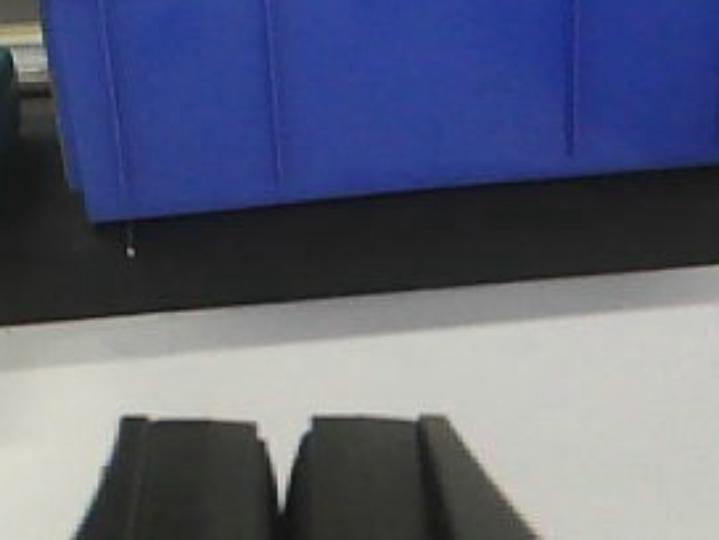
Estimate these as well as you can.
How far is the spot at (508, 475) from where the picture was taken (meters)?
0.600 meters
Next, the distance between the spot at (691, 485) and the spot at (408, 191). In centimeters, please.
31.6 centimeters
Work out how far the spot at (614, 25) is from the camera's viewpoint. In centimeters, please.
80.3 centimeters
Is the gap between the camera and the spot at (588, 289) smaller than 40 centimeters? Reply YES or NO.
NO
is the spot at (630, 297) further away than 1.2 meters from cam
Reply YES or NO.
NO
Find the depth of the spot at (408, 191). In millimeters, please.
844 millimeters
